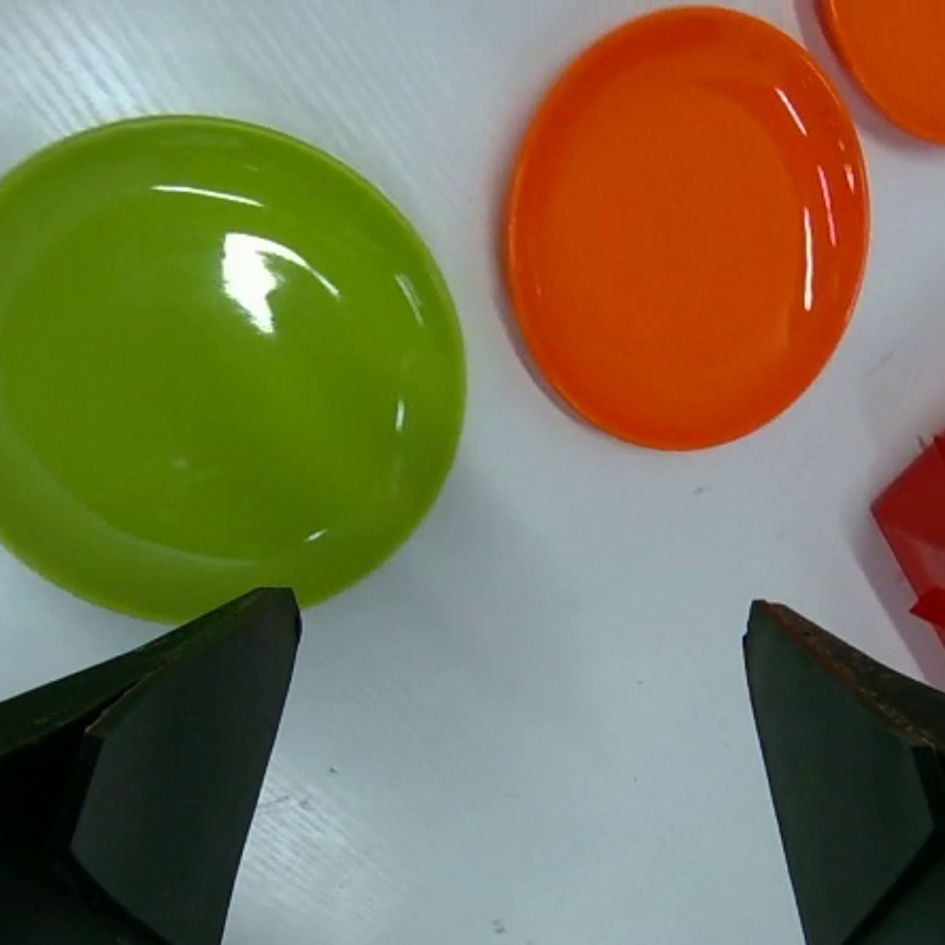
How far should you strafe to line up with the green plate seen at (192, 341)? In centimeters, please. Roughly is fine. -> 10 cm left
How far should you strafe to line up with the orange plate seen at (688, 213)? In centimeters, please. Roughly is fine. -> 5 cm right
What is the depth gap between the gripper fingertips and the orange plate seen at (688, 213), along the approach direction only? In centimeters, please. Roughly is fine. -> 19 cm
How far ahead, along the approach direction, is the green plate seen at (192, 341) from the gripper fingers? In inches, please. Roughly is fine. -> 5 in
